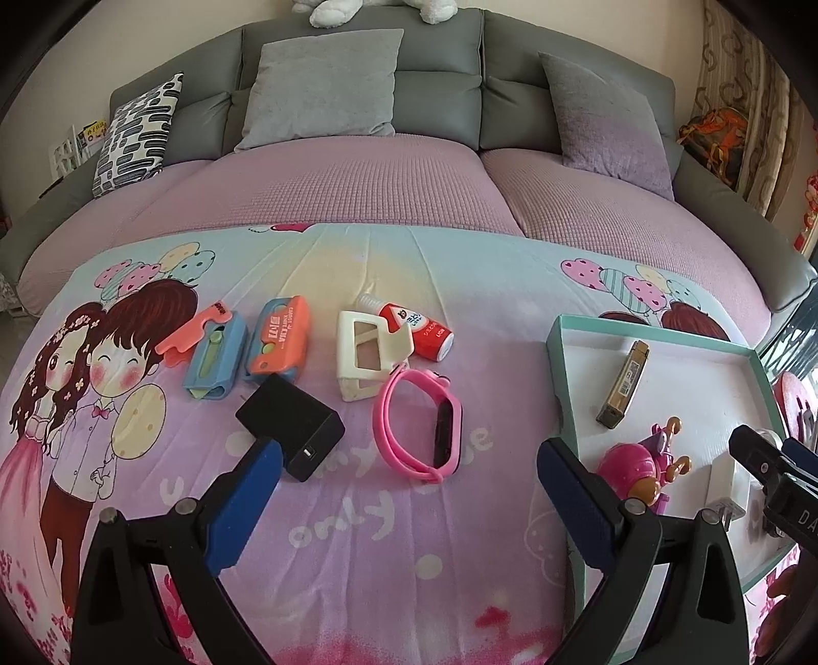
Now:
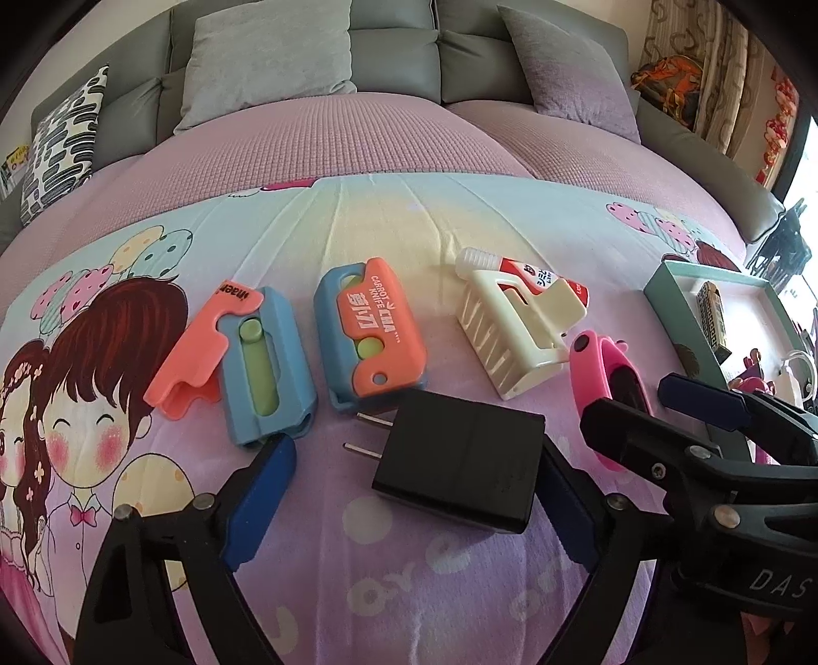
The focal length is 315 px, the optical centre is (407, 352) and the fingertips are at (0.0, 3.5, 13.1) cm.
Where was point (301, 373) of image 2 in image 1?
[229, 361]
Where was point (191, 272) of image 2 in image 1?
[205, 285]
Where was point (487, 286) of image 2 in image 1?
[343, 323]
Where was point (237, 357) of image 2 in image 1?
[204, 345]
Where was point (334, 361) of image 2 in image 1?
[249, 353]
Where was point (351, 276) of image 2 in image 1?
[281, 305]
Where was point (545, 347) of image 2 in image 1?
[368, 368]
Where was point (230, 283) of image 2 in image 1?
[220, 301]
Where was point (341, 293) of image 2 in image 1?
[269, 315]
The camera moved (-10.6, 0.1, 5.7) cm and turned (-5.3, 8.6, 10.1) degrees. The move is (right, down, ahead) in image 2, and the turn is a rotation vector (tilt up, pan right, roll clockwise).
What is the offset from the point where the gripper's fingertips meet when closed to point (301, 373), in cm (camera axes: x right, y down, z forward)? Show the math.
Same point in image 1: (229, 361)
Lens distortion: too large to triangulate
Depth by eye ≈ 11.7 cm
Right of the camera ≈ -4.1 cm
Down from the camera ≈ 0.8 cm
Offset = (right, down, depth) − fingertips = (-4.1, 0.8, 11.7) − (0.0, 3.5, 13.1) = (-4.1, -2.7, -1.4) cm
Between the fingers? no
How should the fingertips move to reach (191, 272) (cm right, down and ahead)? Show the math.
Same point in image 1: (205, 285)
Lens distortion: too large to triangulate
Depth by eye ≈ 15.8 cm
Right of the camera ≈ -13.5 cm
Down from the camera ≈ -5.0 cm
Offset = (right, down, depth) − fingertips = (-13.5, -5.0, 15.8) − (0.0, 3.5, 13.1) = (-13.5, -8.5, 2.7) cm
Between the fingers? no
